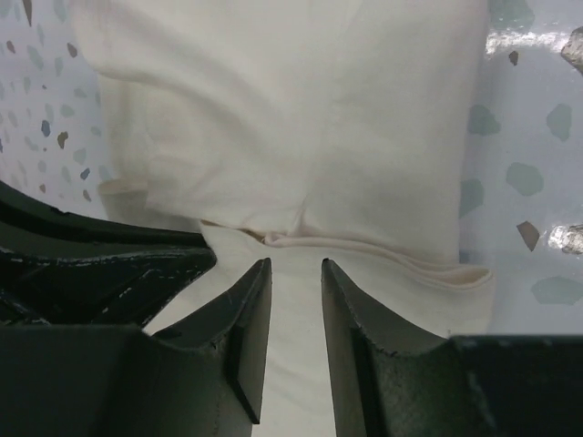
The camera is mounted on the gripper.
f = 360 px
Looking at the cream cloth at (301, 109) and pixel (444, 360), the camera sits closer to pixel (444, 360).
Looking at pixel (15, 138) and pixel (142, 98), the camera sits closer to pixel (142, 98).
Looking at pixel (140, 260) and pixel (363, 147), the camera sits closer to pixel (363, 147).
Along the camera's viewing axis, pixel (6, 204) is sixteen centimetres out.
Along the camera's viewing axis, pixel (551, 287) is sixteen centimetres out.
